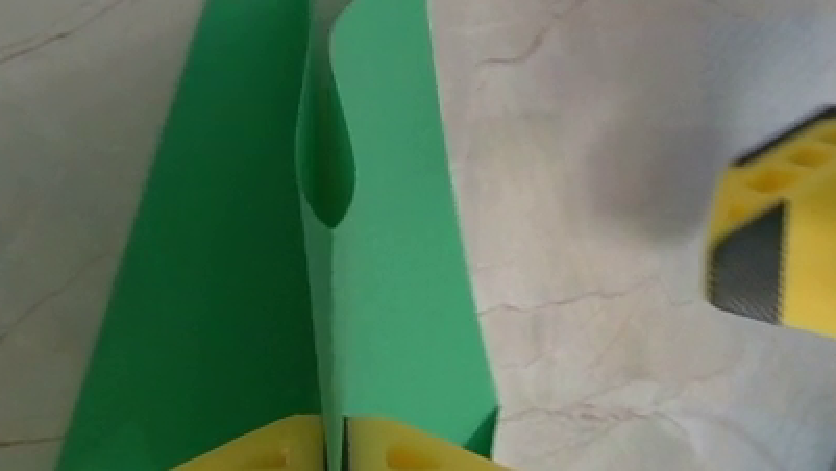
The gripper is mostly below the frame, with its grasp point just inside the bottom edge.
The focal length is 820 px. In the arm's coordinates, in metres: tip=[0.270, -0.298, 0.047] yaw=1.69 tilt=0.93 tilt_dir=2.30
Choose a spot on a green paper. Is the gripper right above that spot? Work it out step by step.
Green paper: at (294, 278)
Going straight down, the gripper lands at: (184, 417)
Gap right in the picture ≈ 0.020 m
Gap up in the picture ≈ 0.018 m
Picture right, in the arm's axes = (cos(yaw), sin(yaw)) = (cos(1.69), sin(1.69)) = (-0.119, 0.993)
Picture up, in the arm's axes = (-sin(yaw), cos(yaw)) = (-0.993, -0.119)
Move = gap right * picture right + gap up * picture up = 0.020 * (-0.119, 0.993) + 0.018 * (-0.993, -0.119) = (-0.020, 0.018) m
Goal = tip + move = (0.270, -0.298) + (-0.020, 0.018) = (0.250, -0.280) m
Distance to move = sqrt((-0.020)^2 + 0.018^2) = 0.027 m
Lined up (within 0.02 m)? 0.027 >= 0.02, so no
